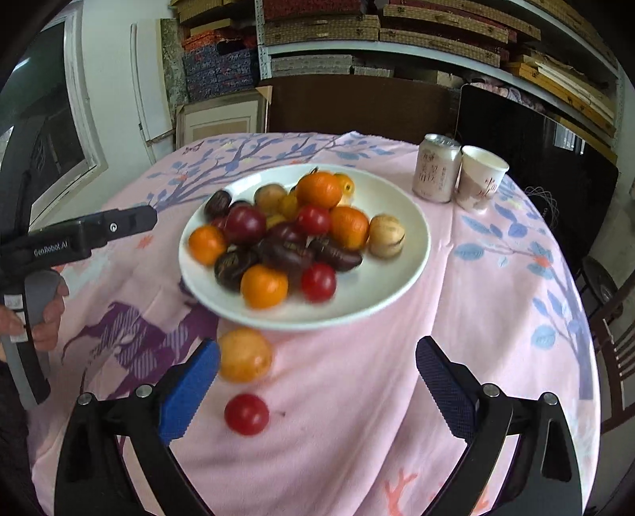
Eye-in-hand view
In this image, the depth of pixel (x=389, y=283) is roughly 19.8 cm.
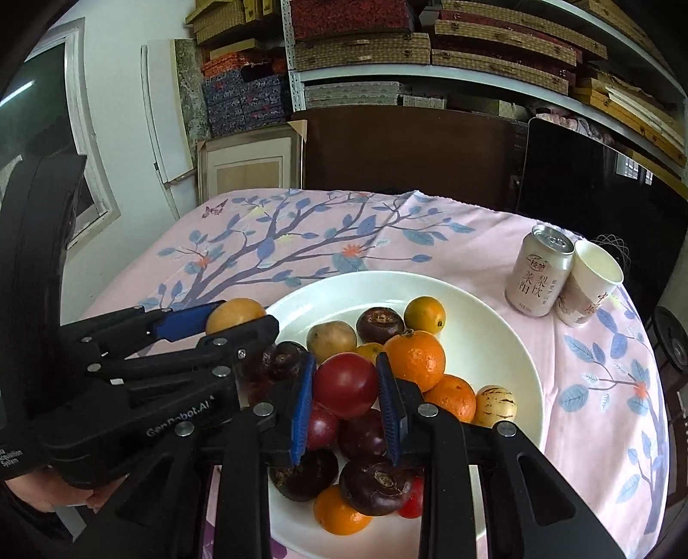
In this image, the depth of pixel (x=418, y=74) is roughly 68.6 cm.
